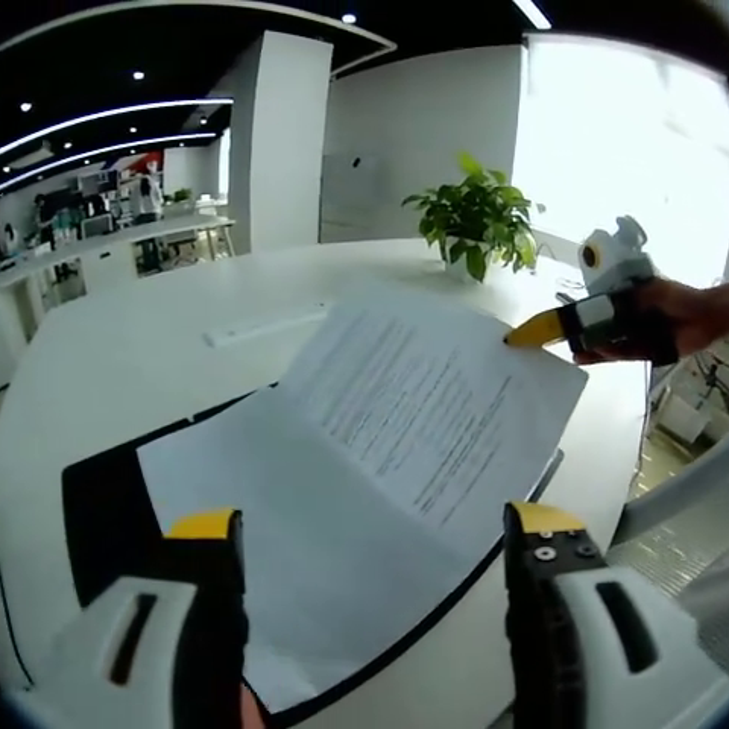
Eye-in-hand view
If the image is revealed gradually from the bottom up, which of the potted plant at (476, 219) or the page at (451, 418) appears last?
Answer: the potted plant
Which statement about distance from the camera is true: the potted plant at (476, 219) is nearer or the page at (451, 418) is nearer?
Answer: the page is nearer
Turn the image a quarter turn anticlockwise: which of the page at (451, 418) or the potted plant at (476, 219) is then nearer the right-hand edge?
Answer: the page
